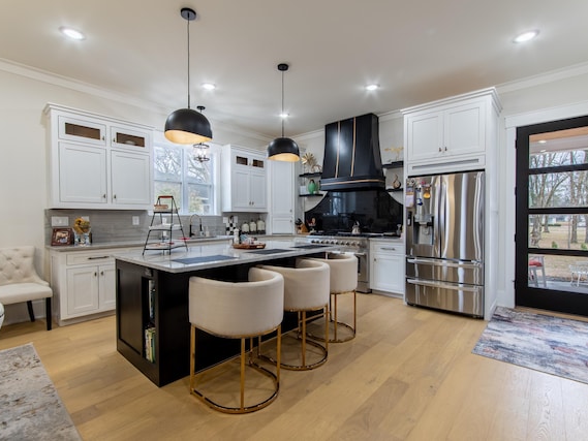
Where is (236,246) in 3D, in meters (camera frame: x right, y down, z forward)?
(-0.57, 0.26, 3.01)

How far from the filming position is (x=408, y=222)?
407 centimetres

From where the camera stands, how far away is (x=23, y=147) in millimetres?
3428

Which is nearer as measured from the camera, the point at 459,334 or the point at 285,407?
the point at 285,407

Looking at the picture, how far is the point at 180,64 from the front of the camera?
339 cm

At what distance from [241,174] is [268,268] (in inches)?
128

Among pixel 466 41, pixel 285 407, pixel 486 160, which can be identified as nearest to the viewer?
pixel 285 407

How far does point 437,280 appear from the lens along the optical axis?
3.85m

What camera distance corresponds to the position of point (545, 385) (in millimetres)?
2199

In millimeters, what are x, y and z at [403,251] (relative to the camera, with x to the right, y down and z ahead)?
(1544, 437, 4325)

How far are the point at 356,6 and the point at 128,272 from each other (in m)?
2.81

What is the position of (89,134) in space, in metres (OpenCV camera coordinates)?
(-2.46, -1.03, 3.63)

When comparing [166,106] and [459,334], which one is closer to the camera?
[459,334]

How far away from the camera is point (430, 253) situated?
3.90m

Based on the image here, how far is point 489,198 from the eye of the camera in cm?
356

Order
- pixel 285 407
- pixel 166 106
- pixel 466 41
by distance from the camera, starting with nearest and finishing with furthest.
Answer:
pixel 285 407
pixel 466 41
pixel 166 106

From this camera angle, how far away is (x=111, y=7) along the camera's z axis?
246 cm

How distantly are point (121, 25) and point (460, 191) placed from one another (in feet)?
12.8

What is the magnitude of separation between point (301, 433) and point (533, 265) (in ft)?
12.3

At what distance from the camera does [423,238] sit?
13.0ft

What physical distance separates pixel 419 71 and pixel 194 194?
3.72 meters

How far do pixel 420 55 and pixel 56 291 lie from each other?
4.72 m

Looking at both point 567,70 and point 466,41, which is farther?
point 567,70
